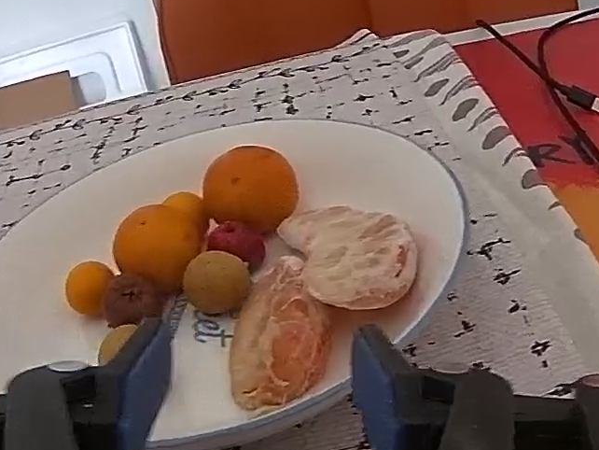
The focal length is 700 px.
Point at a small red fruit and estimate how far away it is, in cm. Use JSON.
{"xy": [229, 237], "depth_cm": 29.6}
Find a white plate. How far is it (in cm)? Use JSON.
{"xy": [343, 165], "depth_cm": 31.8}
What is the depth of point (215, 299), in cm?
26.8
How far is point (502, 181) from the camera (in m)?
0.309
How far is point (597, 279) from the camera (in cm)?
23.0
